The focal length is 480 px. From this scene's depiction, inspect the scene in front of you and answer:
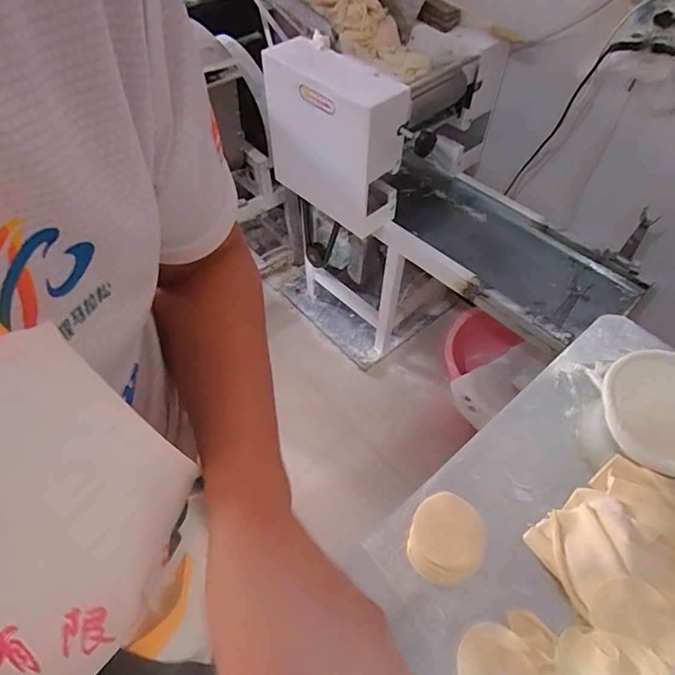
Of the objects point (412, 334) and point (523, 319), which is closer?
point (523, 319)

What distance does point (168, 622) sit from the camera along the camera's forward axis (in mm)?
387

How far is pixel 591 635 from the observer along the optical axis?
53.8cm

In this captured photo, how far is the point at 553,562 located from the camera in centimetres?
59.0

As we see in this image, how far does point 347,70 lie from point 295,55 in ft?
0.48

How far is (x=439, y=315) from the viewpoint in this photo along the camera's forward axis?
1.88 m

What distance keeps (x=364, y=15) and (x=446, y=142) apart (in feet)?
1.27

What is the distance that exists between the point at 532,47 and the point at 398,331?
1.00 metres

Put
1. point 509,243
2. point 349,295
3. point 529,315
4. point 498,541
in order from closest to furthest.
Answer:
point 498,541, point 529,315, point 509,243, point 349,295

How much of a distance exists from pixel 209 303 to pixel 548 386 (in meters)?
0.59

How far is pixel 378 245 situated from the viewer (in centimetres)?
155.7

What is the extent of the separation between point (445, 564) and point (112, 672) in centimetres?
36.0

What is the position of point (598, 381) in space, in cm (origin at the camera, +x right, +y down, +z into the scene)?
(41.9, 7.0, 76.9)

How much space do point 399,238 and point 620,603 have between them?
96.1 cm

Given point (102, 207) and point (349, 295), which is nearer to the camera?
point (102, 207)

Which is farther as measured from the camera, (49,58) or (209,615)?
(209,615)

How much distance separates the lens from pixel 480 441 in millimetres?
694

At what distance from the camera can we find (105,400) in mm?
204

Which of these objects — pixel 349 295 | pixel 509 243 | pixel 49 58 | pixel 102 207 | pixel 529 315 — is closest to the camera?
pixel 49 58

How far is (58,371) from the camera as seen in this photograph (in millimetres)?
188

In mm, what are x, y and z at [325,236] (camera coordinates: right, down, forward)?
(-39, -335, 1581)

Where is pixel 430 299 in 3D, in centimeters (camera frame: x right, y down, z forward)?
(36.9, -15.0, 190.0)

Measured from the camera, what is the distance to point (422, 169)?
4.865ft
